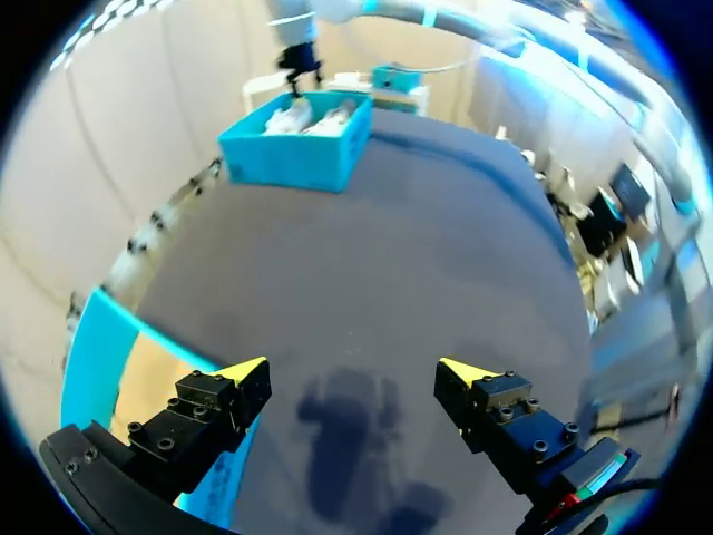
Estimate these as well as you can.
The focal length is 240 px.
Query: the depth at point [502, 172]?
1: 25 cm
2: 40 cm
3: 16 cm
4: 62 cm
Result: 4: 62 cm
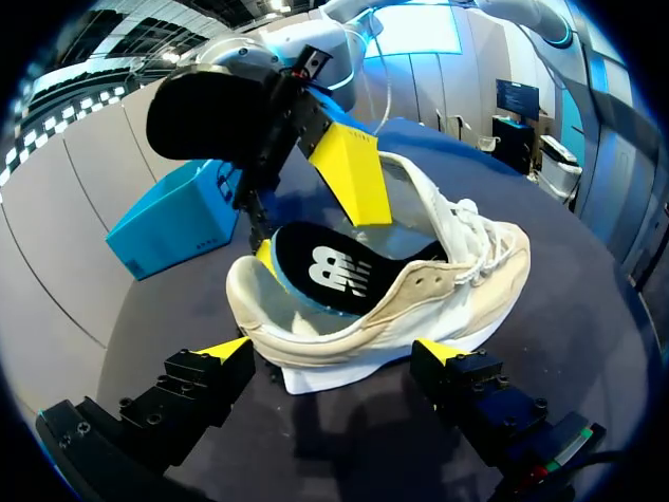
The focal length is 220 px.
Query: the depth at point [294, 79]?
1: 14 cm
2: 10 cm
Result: 2: 10 cm
